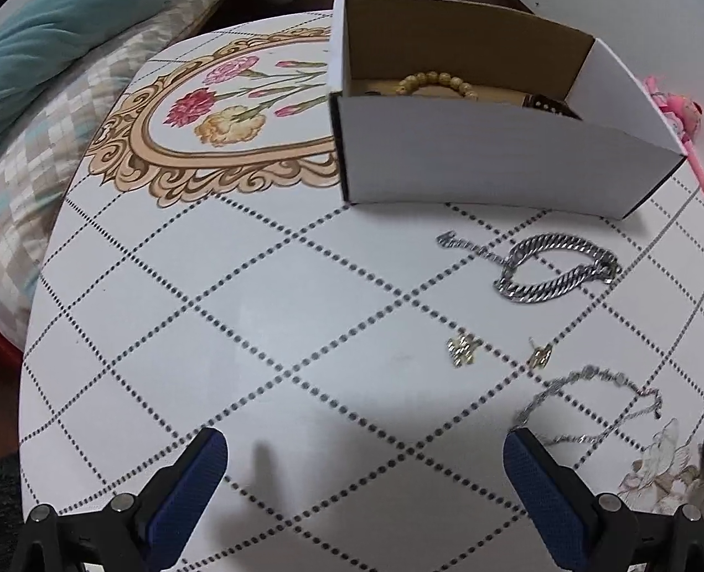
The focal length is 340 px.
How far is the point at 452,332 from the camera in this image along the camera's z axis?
14.4 cm

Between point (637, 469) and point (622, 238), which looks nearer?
point (637, 469)

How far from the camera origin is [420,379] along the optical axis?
0.138 m

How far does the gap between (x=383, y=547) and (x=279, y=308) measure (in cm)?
11.6

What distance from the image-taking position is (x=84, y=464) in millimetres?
127

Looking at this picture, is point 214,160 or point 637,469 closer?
point 637,469

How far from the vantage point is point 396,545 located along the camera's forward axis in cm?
11.2

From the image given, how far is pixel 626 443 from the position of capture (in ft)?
0.385

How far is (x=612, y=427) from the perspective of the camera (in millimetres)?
122

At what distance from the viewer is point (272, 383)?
141 millimetres

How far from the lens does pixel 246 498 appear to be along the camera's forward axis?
122 mm

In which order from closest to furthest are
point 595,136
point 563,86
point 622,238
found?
point 595,136 < point 622,238 < point 563,86

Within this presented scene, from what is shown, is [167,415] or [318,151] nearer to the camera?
[167,415]

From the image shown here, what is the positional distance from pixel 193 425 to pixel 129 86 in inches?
13.30

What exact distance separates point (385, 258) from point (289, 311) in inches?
2.00

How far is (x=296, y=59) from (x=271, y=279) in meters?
0.196

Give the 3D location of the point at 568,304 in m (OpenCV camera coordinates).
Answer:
(0.108, 0.006, 0.146)

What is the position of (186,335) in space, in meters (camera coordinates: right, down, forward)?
(-0.081, 0.022, 0.151)

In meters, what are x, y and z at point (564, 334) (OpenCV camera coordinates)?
(0.103, 0.021, 0.141)

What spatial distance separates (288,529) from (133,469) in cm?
8.6

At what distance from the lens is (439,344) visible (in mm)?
143

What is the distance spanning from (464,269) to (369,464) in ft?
0.320

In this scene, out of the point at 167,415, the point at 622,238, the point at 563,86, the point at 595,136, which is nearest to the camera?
the point at 595,136
